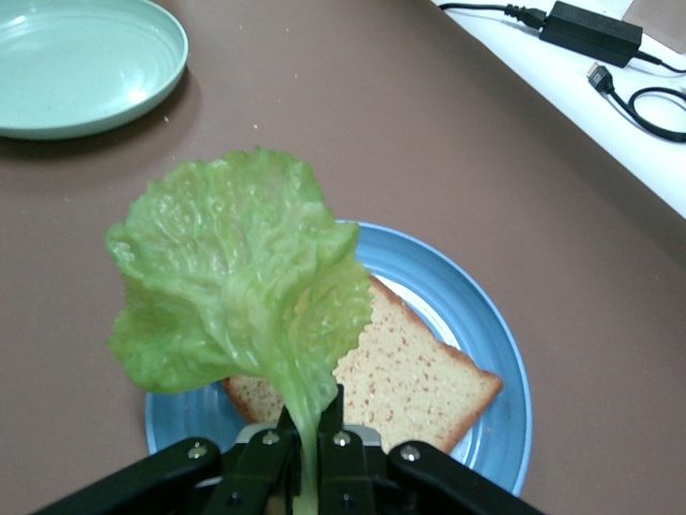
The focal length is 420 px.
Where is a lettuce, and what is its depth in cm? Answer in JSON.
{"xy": [247, 283], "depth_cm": 13.5}
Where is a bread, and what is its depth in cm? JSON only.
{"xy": [413, 388], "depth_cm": 21.6}
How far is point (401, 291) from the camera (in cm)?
26.7
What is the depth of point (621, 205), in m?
0.36
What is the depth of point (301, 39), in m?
0.44
